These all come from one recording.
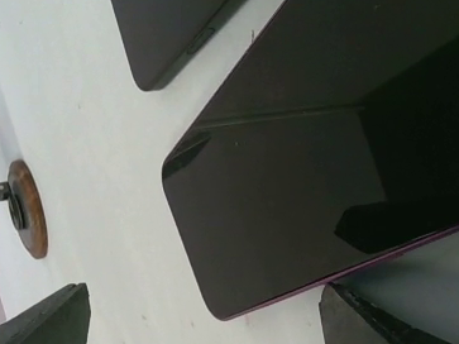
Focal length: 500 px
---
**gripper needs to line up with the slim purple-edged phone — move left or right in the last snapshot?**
Right

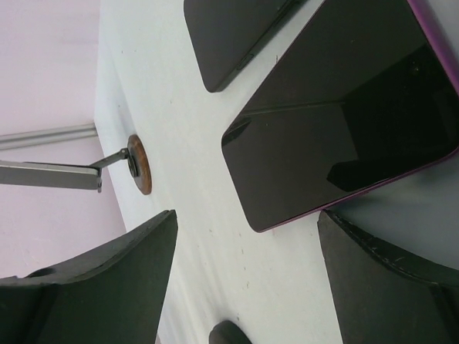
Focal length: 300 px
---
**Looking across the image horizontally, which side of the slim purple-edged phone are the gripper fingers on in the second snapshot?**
Left

